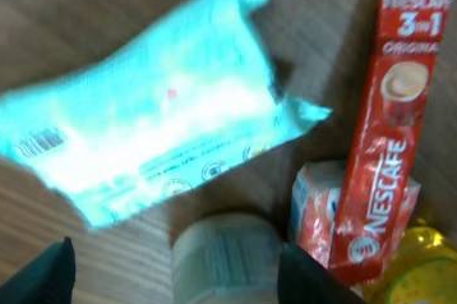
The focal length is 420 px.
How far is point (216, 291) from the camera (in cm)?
18.6
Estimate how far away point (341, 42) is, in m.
0.176
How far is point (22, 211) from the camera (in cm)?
21.9
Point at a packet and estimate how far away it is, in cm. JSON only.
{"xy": [416, 1], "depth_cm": 15.7}
